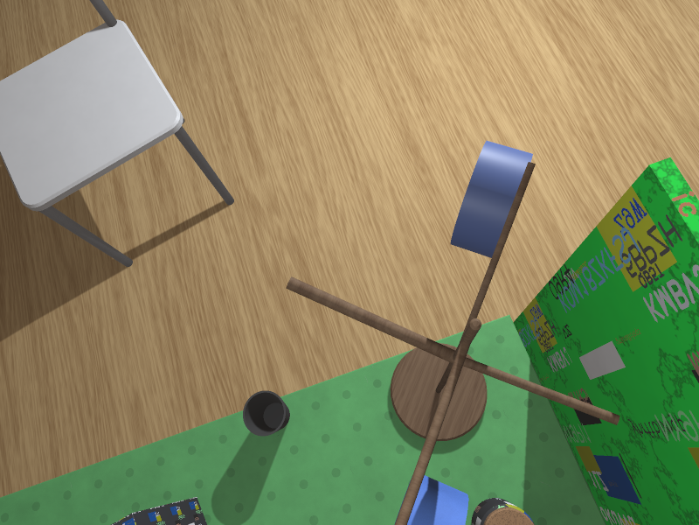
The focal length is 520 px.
[INFO] the cup at [266, 413] distance to camera: 34.0 inches
[INFO] range to the point at [261, 405]: 33.3 inches
[INFO] the point at [105, 379] compared to the point at [536, 376], nearer: the point at [536, 376]
[INFO] depth of the point at [333, 518]: 31.7 inches
[INFO] straight-line distance the cup at [266, 413] to the point at [506, 506]: 15.4 inches
